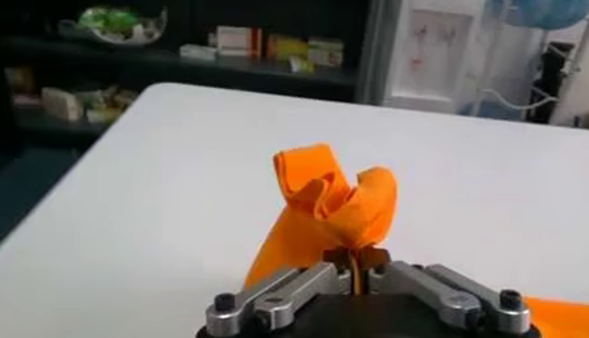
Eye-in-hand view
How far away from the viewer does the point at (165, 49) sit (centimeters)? 176.0 cm.
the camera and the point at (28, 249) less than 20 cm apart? Nope.
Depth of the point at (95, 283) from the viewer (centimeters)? 33.6 cm.
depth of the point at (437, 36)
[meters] 1.487 m.
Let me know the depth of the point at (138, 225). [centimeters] 39.2 cm.
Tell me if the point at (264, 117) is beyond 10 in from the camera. Yep.
